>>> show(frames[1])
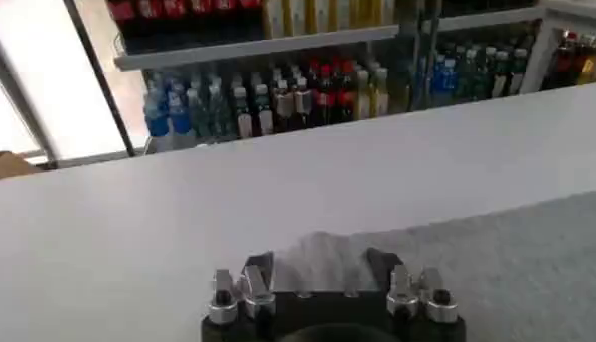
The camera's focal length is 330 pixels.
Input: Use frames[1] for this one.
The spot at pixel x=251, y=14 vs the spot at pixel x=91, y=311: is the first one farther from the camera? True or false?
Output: True.
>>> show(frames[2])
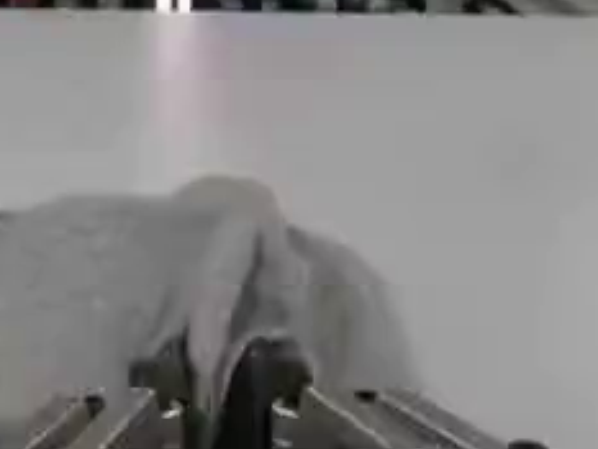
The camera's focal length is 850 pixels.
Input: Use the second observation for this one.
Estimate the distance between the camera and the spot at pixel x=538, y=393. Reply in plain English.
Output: Looks like 10.4 inches.
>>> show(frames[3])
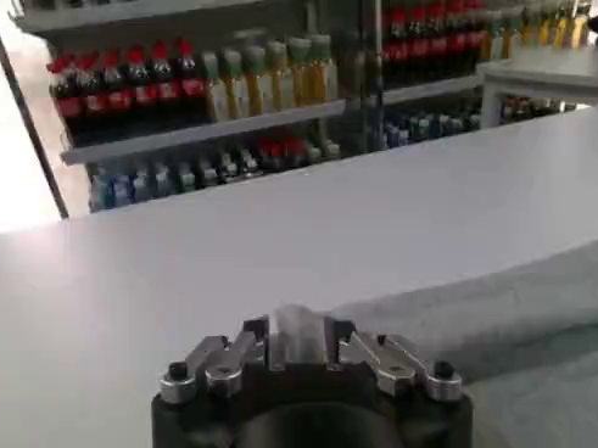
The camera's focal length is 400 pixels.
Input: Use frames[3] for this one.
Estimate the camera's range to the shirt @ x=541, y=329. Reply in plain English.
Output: Looks like 9.9 inches.
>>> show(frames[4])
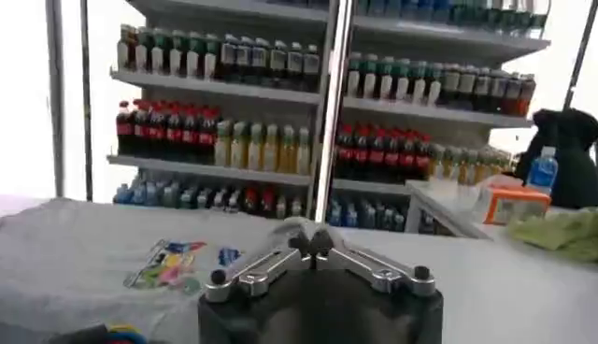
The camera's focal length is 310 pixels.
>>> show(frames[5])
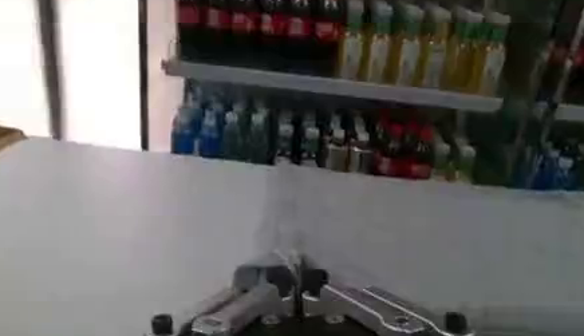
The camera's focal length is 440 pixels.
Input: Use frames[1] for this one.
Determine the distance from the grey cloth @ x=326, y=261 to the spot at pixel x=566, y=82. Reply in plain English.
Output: ~62.4 inches
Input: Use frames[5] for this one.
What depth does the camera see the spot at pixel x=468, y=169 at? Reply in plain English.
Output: Roughly 49.0 inches.
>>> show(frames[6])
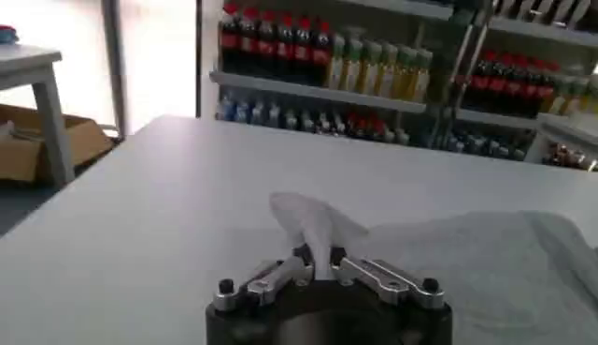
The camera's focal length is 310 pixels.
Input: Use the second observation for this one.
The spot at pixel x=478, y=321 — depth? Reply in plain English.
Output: 11.5 inches or so.
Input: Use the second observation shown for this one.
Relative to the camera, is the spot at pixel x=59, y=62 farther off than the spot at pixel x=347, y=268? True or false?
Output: True.
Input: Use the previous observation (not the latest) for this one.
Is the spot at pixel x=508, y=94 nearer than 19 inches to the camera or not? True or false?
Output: False.
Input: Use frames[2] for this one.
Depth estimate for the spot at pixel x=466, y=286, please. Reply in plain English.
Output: Close to 12.2 inches.
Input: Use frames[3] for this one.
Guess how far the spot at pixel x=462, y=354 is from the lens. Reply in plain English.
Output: Somewhere near 9.6 inches.
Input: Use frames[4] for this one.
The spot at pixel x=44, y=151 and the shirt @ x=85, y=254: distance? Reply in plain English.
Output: Looks like 82.0 inches.
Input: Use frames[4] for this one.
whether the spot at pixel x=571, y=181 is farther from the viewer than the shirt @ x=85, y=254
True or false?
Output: True.
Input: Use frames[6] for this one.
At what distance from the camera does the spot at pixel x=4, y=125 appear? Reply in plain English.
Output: Around 68.5 inches.
